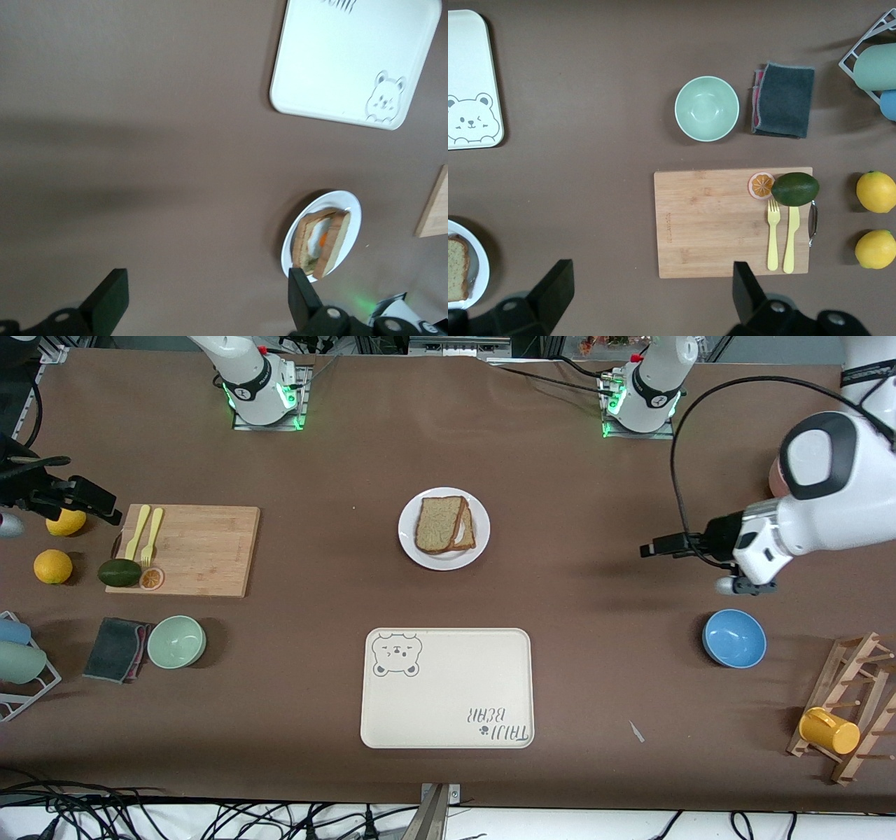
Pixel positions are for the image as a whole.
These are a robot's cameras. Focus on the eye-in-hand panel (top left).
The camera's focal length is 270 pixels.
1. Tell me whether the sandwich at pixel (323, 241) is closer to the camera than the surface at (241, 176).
No
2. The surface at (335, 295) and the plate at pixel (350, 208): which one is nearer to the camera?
The plate at pixel (350, 208)
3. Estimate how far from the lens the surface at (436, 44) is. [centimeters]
59.1 centimeters
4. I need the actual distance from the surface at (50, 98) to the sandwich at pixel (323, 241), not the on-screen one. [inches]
20.7 inches
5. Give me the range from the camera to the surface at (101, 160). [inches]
13.6 inches
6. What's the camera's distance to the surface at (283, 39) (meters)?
0.404 meters
